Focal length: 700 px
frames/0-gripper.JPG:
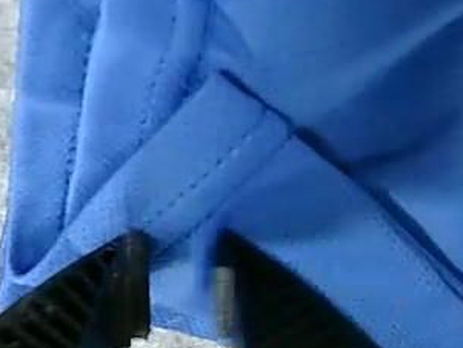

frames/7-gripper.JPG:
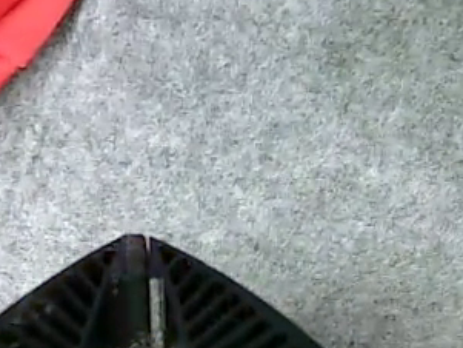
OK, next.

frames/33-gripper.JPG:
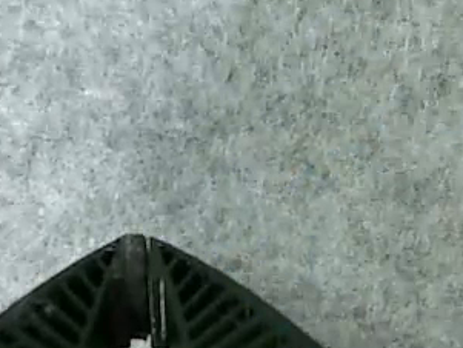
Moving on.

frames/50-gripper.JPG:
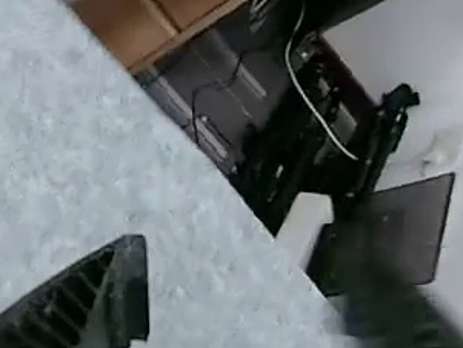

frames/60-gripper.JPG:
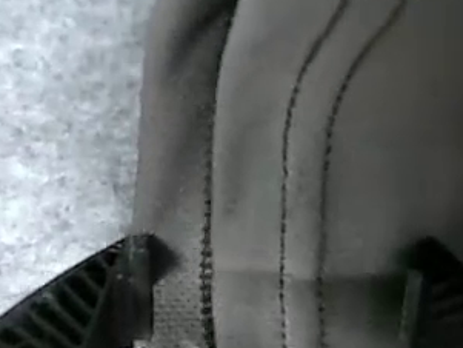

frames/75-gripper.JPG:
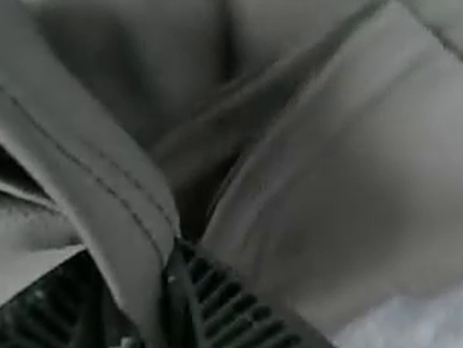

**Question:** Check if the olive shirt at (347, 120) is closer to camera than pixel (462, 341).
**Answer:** yes

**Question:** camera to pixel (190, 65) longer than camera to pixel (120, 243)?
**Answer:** yes

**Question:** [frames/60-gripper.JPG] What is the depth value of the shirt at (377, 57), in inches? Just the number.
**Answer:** 4.1

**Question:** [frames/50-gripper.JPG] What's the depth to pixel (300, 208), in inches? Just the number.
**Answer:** 47.5

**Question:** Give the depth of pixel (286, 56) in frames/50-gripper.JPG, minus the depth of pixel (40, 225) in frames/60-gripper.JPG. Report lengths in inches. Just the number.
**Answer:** 52.7

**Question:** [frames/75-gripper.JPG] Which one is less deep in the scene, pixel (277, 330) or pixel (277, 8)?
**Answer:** pixel (277, 330)

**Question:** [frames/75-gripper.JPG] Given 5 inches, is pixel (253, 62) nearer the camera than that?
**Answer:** no

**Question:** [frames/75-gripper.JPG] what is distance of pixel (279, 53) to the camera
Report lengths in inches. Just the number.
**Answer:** 7.7

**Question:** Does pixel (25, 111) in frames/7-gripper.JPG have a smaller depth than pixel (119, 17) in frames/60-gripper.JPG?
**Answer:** no

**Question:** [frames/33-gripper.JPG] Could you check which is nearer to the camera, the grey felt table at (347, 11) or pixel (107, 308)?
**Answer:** pixel (107, 308)

